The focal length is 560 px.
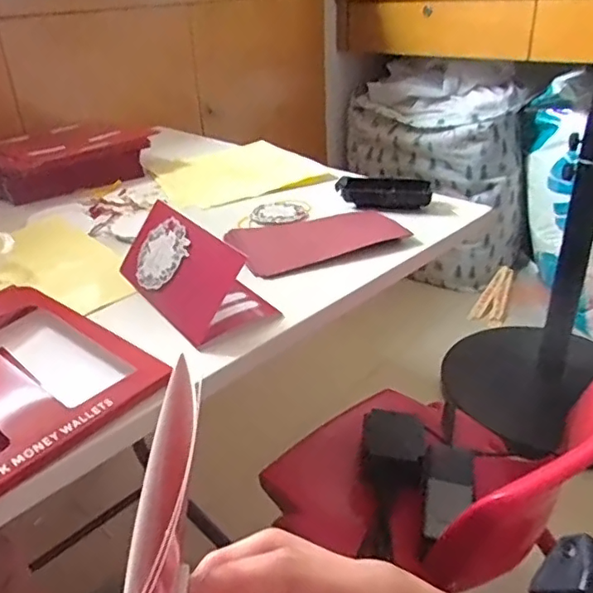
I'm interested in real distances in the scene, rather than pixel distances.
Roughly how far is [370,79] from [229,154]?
0.81 m

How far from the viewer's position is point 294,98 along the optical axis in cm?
157.1

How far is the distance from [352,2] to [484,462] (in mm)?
1247

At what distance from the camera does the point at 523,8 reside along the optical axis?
4.062 feet

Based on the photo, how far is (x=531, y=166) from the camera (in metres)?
1.44

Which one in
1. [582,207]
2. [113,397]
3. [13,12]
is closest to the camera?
[113,397]

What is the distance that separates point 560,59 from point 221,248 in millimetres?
1119

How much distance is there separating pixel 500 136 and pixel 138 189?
0.98 m

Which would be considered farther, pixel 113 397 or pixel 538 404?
pixel 538 404

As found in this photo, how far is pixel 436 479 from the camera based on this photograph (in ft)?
2.12

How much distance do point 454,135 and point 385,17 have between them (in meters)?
0.37

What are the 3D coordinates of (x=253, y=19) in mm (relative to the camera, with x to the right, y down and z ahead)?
(-106, -682, 1365)

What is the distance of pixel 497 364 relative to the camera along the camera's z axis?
4.237 ft

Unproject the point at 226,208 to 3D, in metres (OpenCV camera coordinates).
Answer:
(-0.093, -0.117, 0.737)

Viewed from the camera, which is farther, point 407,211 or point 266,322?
point 407,211

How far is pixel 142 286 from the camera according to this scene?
0.54 m

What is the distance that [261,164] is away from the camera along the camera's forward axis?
2.818 feet

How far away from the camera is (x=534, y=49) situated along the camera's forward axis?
1319 mm

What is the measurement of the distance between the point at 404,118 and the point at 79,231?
1100mm

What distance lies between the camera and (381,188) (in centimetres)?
73.1

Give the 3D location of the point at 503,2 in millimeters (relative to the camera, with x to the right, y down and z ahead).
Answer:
(459, -653, 1252)

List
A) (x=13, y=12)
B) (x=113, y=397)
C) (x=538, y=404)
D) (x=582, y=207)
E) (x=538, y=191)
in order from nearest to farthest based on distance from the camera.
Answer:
(x=113, y=397)
(x=13, y=12)
(x=582, y=207)
(x=538, y=404)
(x=538, y=191)

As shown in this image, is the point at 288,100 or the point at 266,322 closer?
the point at 266,322
